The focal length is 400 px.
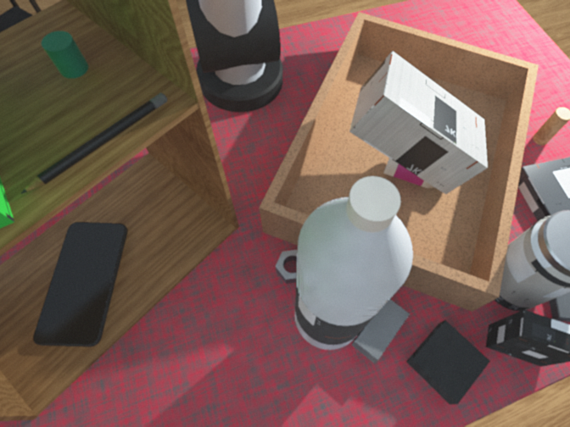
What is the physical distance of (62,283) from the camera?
0.517 metres

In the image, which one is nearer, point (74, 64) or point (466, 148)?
point (74, 64)

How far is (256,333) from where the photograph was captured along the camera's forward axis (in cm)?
49.8

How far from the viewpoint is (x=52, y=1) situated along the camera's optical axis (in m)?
1.940

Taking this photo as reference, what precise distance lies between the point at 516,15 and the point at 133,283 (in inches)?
33.64

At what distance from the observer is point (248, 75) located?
0.625 metres

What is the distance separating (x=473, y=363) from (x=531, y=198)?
271 mm

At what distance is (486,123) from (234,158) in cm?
41.9

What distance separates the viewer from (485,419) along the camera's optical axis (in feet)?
3.664

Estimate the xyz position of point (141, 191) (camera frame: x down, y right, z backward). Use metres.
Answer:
(-0.031, -0.206, -0.584)

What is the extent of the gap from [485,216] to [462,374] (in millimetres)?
222

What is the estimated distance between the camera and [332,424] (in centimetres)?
45.0

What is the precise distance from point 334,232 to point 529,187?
0.452 m

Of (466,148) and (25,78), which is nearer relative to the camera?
(25,78)

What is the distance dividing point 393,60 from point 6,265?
56.1cm

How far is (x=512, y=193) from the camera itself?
497mm

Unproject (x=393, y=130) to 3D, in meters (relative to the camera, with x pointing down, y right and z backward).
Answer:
(-0.100, 0.132, -0.471)

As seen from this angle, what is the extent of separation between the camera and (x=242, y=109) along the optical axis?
645 millimetres

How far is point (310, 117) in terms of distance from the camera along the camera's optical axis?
1.822ft

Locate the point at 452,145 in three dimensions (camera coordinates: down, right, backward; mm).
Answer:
(-82, 202, -463)
